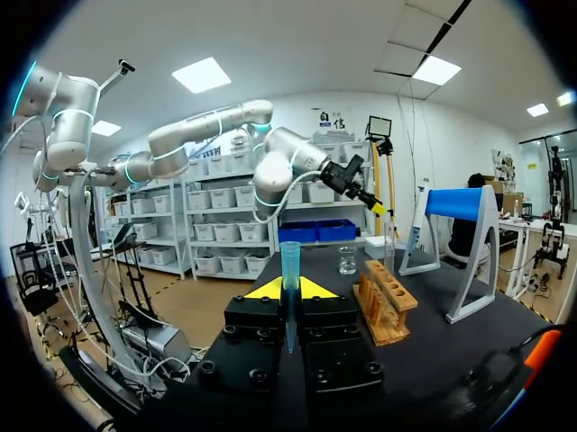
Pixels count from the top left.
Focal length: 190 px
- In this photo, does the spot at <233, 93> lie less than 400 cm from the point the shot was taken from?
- yes
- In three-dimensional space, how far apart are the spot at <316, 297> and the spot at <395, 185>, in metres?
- 2.801 m or so.
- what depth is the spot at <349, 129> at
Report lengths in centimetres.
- Roughly 246.7 cm from the viewpoint.
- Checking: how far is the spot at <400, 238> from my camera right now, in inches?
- Roughly 96.4 in.
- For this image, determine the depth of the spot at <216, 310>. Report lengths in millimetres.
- 1589 mm.
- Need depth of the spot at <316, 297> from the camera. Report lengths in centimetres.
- Roughly 8.8 cm.
